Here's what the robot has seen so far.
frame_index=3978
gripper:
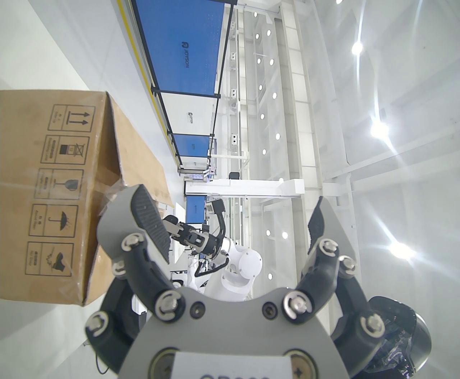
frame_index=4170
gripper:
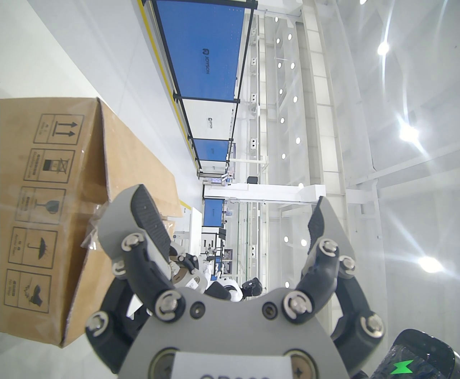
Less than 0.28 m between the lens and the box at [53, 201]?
yep
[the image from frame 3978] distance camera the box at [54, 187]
roughly 0.17 m
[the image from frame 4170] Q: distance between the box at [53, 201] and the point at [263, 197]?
roughly 5.68 m
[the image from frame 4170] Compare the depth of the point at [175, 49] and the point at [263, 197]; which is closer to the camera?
the point at [175, 49]
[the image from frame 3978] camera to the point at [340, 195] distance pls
roughly 4.50 m
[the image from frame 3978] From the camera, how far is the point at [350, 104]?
roughly 4.05 m
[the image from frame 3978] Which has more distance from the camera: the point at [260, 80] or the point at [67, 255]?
the point at [260, 80]
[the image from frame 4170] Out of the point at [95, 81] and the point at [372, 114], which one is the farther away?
the point at [372, 114]
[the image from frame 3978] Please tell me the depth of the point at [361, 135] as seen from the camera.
roughly 3.84 m
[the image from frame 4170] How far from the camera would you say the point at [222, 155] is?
roughly 5.27 m
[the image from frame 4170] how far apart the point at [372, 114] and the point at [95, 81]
roughly 5.08 m
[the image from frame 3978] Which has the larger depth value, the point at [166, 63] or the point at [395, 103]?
the point at [395, 103]
